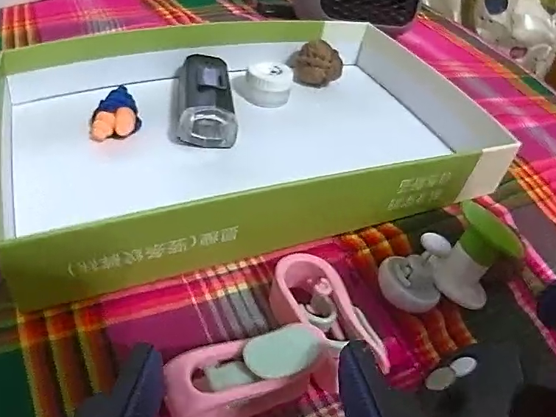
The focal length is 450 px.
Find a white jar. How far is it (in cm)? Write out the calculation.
Pixel: (269, 83)
Edges: (243, 80), (291, 88)
Size in pixels = √((291 − 243)² + (88 − 80)²) = 49 px
Real size ≈ 2.7 cm
Distance = focal length × real size / size in pixels = 450 × 2.7 / 49 = 24.8 cm
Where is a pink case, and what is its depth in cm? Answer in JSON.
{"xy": [246, 395], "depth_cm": 11.9}
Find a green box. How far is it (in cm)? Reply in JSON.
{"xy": [219, 245], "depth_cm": 15.9}
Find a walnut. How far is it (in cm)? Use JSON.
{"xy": [315, 60], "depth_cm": 25.7}
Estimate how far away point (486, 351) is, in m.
0.13
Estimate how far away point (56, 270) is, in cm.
13.5
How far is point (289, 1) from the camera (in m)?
0.41
